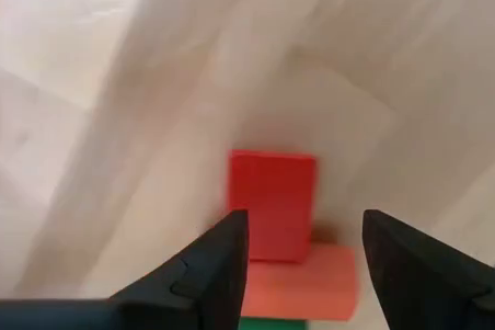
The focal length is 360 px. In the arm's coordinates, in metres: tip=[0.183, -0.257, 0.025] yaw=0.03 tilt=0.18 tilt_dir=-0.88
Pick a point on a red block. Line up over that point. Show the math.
Red block: at (273, 200)
Spot straight below the gripper: (296, 206)
Gap right in the picture ≈ -0.008 m
Gap up in the picture ≈ 0.002 m
Picture right, in the arm's axes = (cos(yaw), sin(yaw)) = (cos(0.03), sin(0.03)) = (1.000, 0.030)
Picture up, in the arm's axes = (-sin(yaw), cos(yaw)) = (-0.030, 1.000)
Move = gap right × picture right + gap up × picture up = -0.008 × (1.000, 0.030) + 0.002 × (-0.030, 1.000) = (-0.008, 0.002) m
Target = tip + move = (0.183, -0.257) + (-0.008, 0.002) = (0.175, -0.255) m
Distance to move = √((-0.008)² + 0.002²) = 0.008 m
Lined up already (within 0.02 m)? 0.008 < 0.02, so yes
